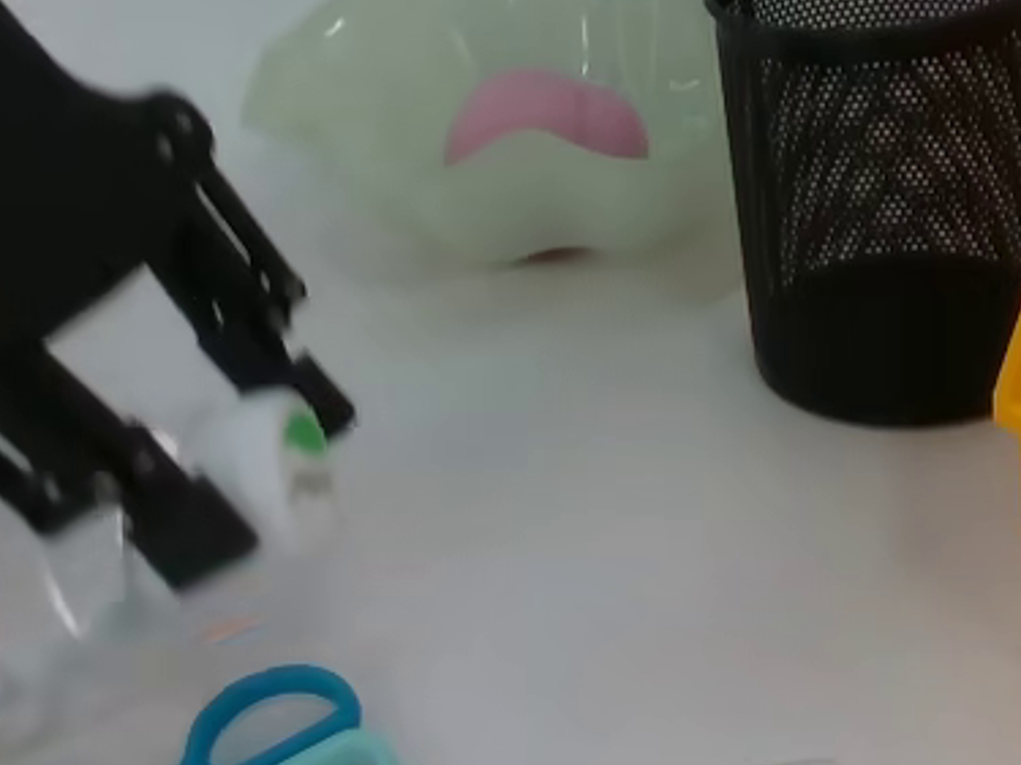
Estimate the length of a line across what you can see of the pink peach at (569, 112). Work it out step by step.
Actual size ≈ 5.5 cm
Endpoints: (457, 116), (634, 111)
Size in the image = √((634 - 457)² + (116 - 111)²) = 177 px
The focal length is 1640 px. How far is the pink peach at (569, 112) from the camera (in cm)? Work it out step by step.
Depth = focal length · actual size / size in the image = 1640 · 5.5 / 177 = 51.0 cm
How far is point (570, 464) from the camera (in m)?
0.409
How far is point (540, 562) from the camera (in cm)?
37.4
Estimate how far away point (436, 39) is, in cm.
61.5
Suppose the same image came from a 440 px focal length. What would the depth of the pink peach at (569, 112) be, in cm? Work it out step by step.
Depth = focal length · actual size / size in the image = 440 · 5.5 / 177 = 13.7 cm
